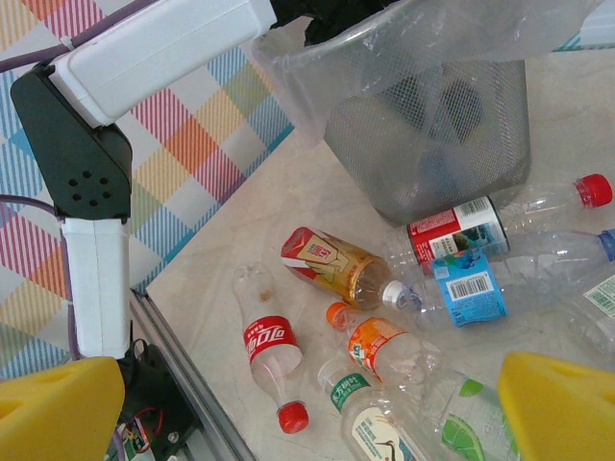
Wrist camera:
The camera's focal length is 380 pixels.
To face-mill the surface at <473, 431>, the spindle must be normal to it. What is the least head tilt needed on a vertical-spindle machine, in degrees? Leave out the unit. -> 7
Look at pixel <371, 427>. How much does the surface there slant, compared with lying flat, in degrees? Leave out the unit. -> 3
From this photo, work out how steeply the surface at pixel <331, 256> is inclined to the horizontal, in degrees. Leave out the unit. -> 2
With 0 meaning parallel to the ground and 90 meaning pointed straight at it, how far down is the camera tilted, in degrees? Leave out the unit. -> 39
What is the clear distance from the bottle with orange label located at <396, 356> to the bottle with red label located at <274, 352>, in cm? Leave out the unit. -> 4.2
